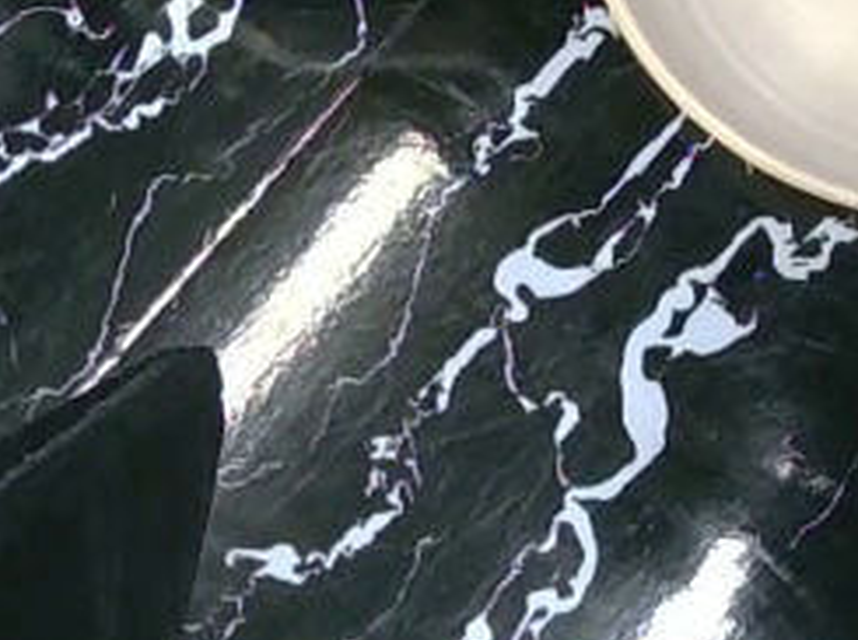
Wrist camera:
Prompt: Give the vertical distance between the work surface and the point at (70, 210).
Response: 0.0 cm

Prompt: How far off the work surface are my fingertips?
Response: 20.7 cm

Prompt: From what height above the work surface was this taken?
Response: 35.5 cm

